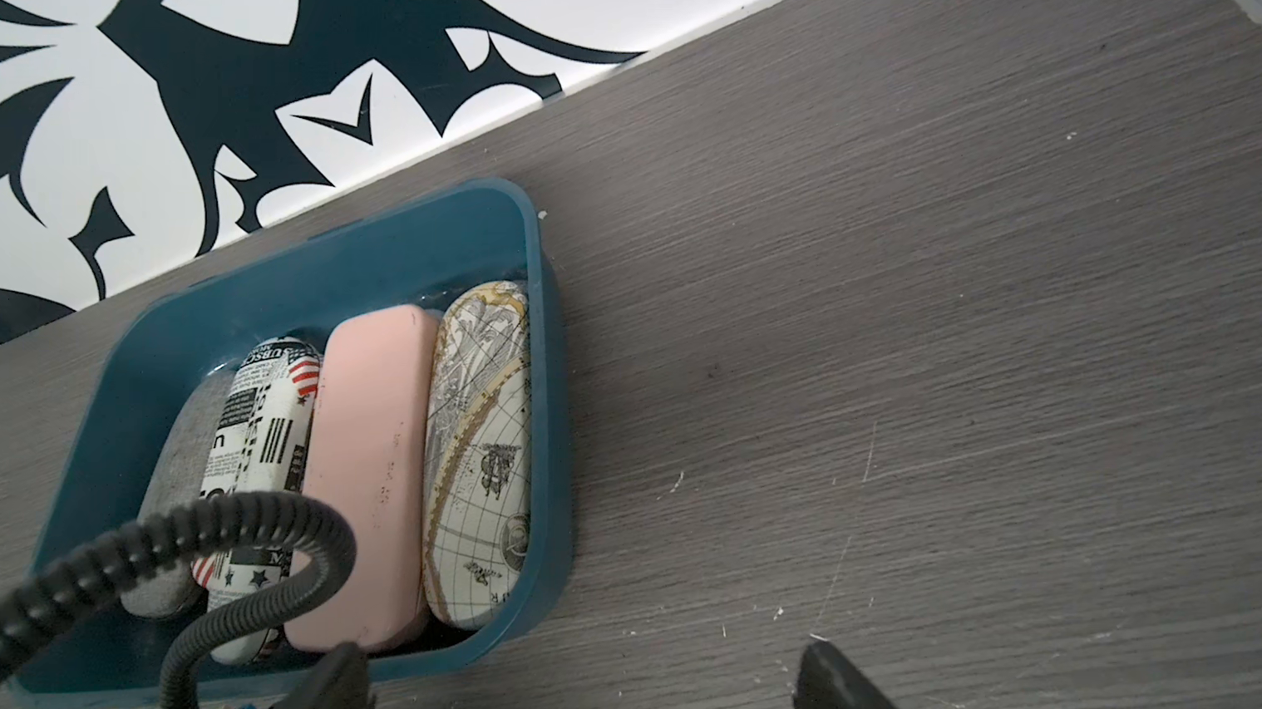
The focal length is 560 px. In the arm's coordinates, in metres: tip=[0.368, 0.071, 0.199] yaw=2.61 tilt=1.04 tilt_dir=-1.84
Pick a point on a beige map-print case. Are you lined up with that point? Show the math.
Beige map-print case: at (480, 451)
Spot straight below the gripper: (763, 686)
Gap right in the image ≈ -0.103 m
Gap up in the image ≈ 0.087 m
Image right, in the arm's axes = (cos(yaw), sin(yaw)) = (cos(2.61), sin(2.61)) = (-0.862, 0.507)
Image up, in the arm's axes = (-sin(yaw), cos(yaw)) = (-0.507, -0.862)
Move = gap right × image right + gap up × image up = -0.103 × (-0.862, 0.507) + 0.087 × (-0.507, -0.862) = (0.045, -0.127) m
New position = tip + move = (0.368, 0.071) + (0.045, -0.127) = (0.413, -0.056) m
Length of the move = √(0.045² + (-0.127)²) = 0.135 m
Lined up (within 0.02 m)? 0.135 ≥ 0.02, so no
